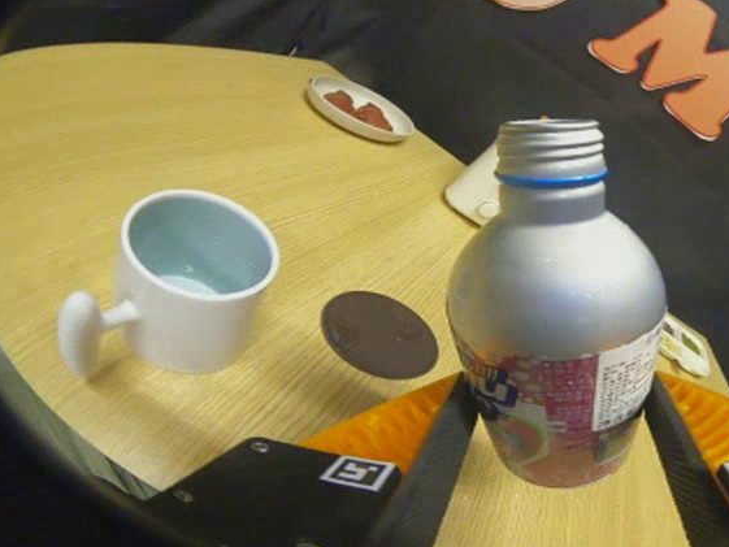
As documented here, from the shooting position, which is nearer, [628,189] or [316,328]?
[316,328]

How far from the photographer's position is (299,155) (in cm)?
50.0

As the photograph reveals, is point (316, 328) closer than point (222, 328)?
No

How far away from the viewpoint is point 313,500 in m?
0.076

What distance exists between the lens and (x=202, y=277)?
0.855 ft

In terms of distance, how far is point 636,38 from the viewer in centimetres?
59.8

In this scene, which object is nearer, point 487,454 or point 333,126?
point 487,454

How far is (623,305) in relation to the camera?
91mm

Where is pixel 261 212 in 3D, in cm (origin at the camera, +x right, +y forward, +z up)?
(-10.0, 38.0, 5.9)

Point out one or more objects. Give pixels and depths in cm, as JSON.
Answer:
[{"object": "bottle", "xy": [556, 308], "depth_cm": 9.4}]

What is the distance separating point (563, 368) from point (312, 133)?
0.547m

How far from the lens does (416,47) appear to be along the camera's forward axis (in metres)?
0.887

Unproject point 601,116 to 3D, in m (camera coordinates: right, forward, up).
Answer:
(0.463, 0.696, 0.373)

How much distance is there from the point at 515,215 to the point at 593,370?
0.053m

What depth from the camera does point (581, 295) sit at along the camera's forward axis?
0.092 m

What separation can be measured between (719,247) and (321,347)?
0.815 m

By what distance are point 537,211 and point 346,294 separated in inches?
10.74

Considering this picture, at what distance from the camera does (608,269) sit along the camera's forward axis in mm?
92
